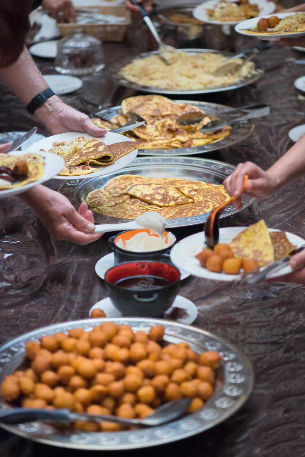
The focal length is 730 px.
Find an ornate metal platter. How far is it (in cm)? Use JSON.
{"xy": [158, 171], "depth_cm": 165.7}
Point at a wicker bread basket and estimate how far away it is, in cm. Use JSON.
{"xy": [100, 28], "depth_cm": 287.7}
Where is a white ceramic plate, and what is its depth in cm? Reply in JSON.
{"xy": [100, 168], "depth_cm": 149.0}
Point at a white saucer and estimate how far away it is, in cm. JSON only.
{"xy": [177, 303], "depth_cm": 120.4}
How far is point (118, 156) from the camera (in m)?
1.505
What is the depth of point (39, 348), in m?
1.048
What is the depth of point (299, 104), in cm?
215.4
